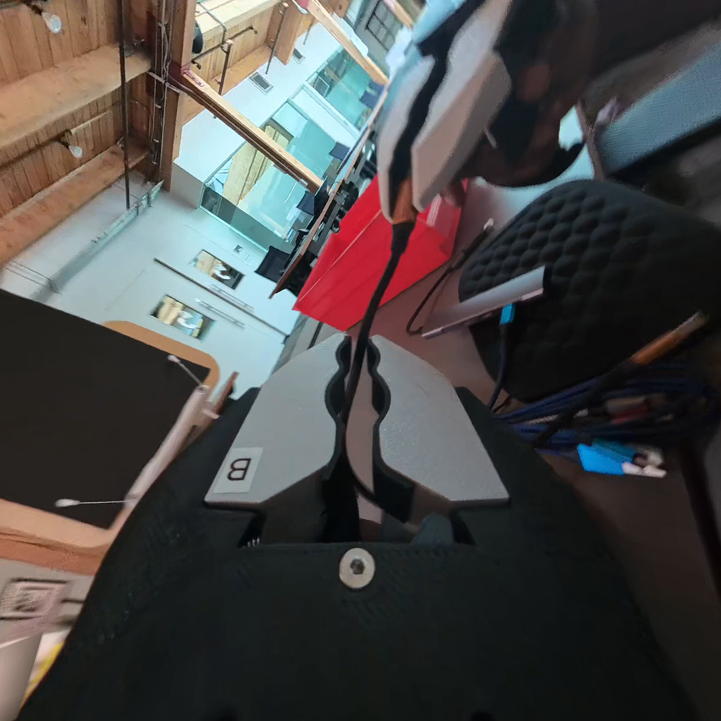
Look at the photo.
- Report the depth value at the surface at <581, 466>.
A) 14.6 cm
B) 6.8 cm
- A
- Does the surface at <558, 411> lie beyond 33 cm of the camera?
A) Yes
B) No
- B
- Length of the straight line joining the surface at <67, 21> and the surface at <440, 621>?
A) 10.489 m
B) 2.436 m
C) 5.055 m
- C
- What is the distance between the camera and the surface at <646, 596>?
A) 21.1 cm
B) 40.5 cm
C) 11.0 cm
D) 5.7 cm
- C
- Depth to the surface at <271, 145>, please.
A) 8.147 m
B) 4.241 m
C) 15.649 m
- B
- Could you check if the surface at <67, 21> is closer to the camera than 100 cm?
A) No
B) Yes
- A
